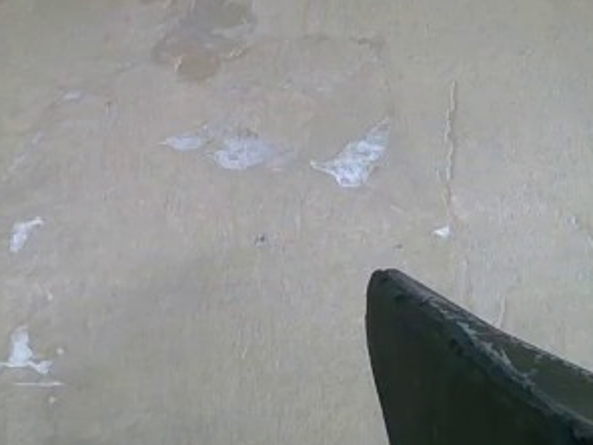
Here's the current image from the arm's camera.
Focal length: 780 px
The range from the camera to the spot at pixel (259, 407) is 22.2 cm.
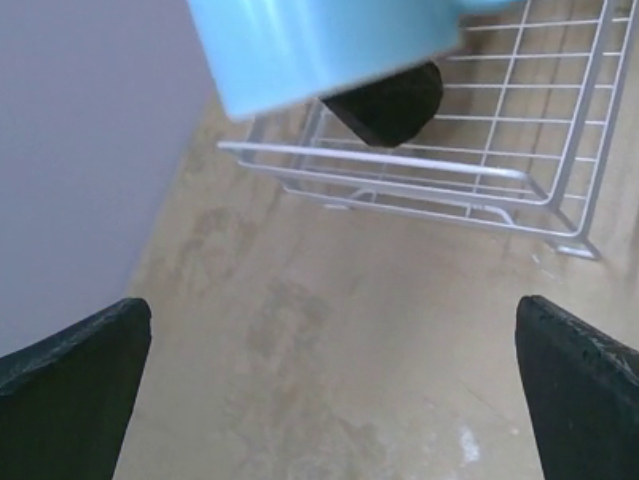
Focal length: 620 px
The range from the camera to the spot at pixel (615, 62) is 44.2 cm.
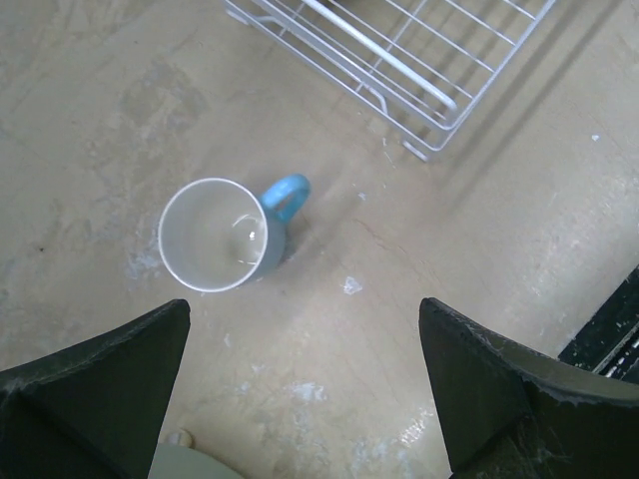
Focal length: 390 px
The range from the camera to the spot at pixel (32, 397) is 6.7 cm.
